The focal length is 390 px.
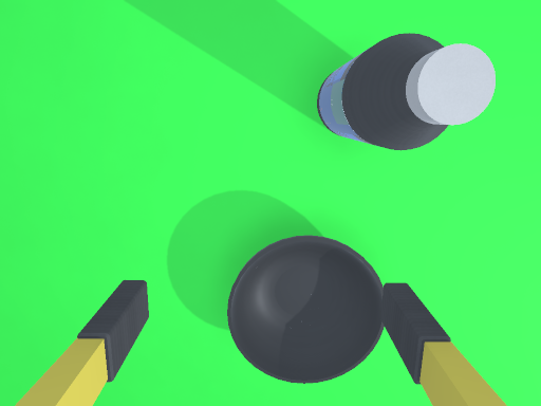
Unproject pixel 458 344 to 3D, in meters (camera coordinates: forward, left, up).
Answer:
(0.382, -0.185, -0.139)

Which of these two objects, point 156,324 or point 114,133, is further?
point 156,324

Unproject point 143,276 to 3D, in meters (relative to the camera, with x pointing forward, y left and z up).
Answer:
(0.362, 0.119, -0.069)

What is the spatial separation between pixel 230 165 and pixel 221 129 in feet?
0.10

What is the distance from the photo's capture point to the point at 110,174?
341 mm

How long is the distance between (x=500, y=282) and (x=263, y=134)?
0.865 feet

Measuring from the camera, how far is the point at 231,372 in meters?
0.39

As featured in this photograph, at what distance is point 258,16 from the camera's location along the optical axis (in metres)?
0.31

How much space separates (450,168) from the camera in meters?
0.34

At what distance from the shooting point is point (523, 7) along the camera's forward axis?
315mm

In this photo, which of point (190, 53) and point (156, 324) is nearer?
point (190, 53)

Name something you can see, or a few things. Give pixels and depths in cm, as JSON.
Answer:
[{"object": "bowl", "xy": [305, 309], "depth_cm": 36.7}, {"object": "bottle", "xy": [386, 91], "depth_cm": 17.8}]

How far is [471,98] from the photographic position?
0.491 ft

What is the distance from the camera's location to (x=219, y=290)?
36.6 centimetres

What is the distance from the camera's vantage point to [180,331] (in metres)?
0.38

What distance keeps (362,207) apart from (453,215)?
8.4 centimetres

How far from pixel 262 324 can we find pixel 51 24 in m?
0.31

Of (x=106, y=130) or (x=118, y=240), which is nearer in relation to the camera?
(x=106, y=130)
